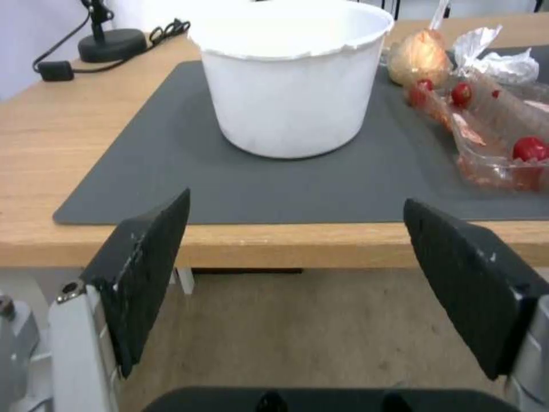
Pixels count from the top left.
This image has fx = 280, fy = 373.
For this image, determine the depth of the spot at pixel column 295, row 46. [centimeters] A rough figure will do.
41 cm.
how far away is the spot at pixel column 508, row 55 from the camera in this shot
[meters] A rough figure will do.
0.49 m.
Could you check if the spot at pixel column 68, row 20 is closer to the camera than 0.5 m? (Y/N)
N.
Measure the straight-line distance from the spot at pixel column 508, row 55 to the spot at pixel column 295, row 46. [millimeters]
394 mm.
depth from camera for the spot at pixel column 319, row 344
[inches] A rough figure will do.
39 in.
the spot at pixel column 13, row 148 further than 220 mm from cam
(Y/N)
Y.
